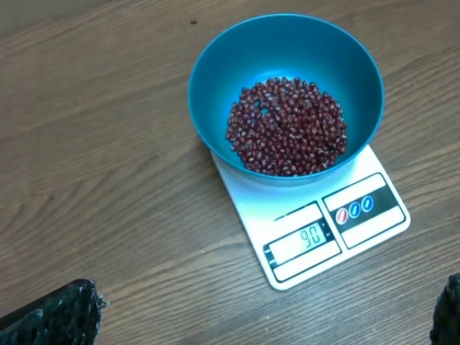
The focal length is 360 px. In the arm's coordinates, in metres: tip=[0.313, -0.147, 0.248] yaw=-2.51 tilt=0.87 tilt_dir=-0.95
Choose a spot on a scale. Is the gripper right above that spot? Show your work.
Scale: pixel (315, 222)
Where the gripper would land: (268, 323)
Gap right in the image ≈ 0.045 m
Gap up in the image ≈ 0.090 m
Image right, in the arm's axes = (cos(yaw), sin(yaw)) = (cos(-2.51), sin(-2.51)) = (-0.807, -0.590)
Image up, in the arm's axes = (-sin(yaw), cos(yaw)) = (0.590, -0.807)
Move = gap right × image right + gap up × image up = 0.045 × (-0.807, -0.590) + 0.090 × (0.590, -0.807) = (0.017, -0.099) m
New position = tip + move = (0.313, -0.147) + (0.017, -0.099) = (0.330, -0.246) m
Distance to move = √(0.017² + (-0.099)²) = 0.100 m
Lined up (within 0.02 m)? 0.100 ≥ 0.02, so no
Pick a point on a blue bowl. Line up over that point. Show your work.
Blue bowl: pixel (294, 46)
Where the gripper would land: (268, 323)
Gap right in the image ≈ 0.023 m
Gap up in the image ≈ 0.255 m
Image right, in the arm's axes = (cos(yaw), sin(yaw)) = (cos(-2.51), sin(-2.51)) = (-0.807, -0.590)
Image up, in the arm's axes = (-sin(yaw), cos(yaw)) = (0.590, -0.807)
Move = gap right × image right + gap up × image up = 0.023 × (-0.807, -0.590) + 0.255 × (0.590, -0.807) = (0.132, -0.219) m
New position = tip + move = (0.313, -0.147) + (0.132, -0.219) = (0.445, -0.366) m
Distance to move = √(0.132² + (-0.219)²) = 0.256 m
Already lined up (within 0.02 m)? 0.256 ≥ 0.02, so no
